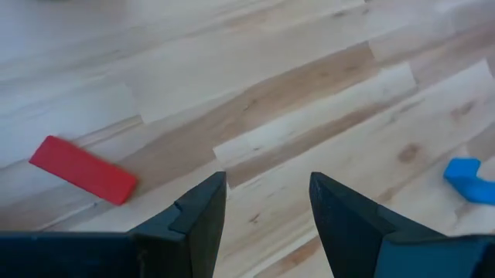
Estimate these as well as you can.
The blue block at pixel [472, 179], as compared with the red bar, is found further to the right in the image.
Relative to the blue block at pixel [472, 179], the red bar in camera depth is closer.
